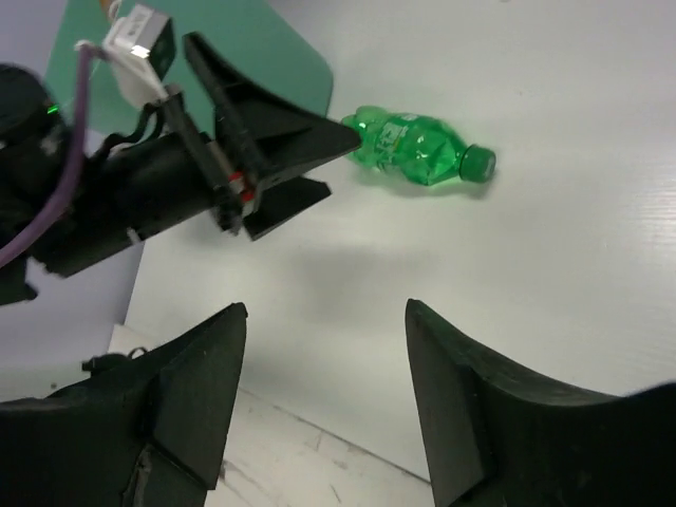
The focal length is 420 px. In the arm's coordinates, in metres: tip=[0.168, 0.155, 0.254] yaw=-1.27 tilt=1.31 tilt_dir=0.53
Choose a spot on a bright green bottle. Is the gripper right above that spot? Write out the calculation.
Bright green bottle: at (416, 147)
Going straight down, the gripper lands at: (533, 359)
Gap right in the image ≈ -0.051 m
Gap up in the image ≈ 0.182 m
Image right, in the arm's axes = (cos(yaw), sin(yaw)) = (cos(-1.27), sin(-1.27)) = (0.296, -0.955)
Image up, in the arm's axes = (-sin(yaw), cos(yaw)) = (0.955, 0.296)
Move = gap right · image right + gap up · image up = -0.051 · (0.296, -0.955) + 0.182 · (0.955, 0.296) = (0.159, 0.103) m
New position = tip + move = (0.168, 0.155) + (0.159, 0.103) = (0.327, 0.258) m
Length of the move = √(0.159² + 0.103²) = 0.189 m
Lined up (within 0.02 m)? 0.189 ≥ 0.02, so no
